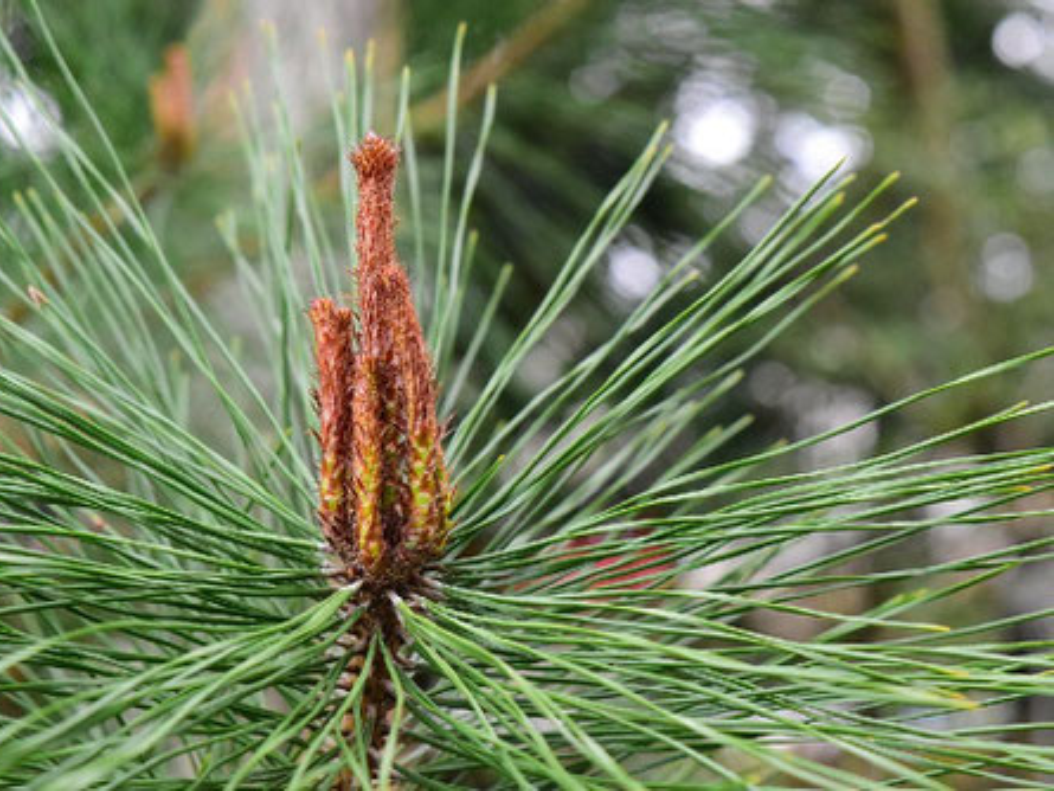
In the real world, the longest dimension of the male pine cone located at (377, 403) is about 3.7 inches.
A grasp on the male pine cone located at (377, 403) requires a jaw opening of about 0.9 inches.
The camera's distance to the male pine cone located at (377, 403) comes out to 14.7 inches.
